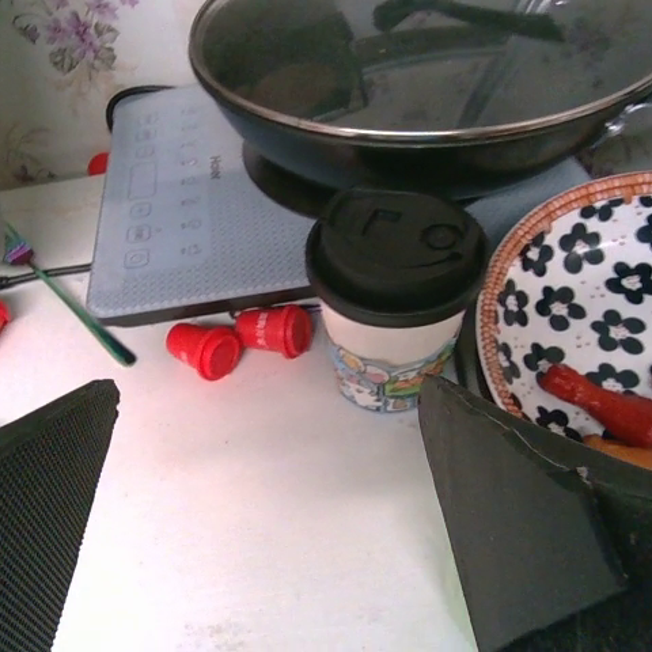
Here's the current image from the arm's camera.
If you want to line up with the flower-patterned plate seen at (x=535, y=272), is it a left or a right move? right
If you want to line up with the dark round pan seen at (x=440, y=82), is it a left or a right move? right
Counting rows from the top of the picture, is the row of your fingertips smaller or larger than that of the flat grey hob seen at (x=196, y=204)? larger
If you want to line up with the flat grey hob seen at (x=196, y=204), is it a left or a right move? left
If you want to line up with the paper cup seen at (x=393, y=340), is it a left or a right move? right
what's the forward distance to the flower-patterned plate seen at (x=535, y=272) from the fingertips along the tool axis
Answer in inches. ~5.5 inches
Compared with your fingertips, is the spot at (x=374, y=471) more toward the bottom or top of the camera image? bottom
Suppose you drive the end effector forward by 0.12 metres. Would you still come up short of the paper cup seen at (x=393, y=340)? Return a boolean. false
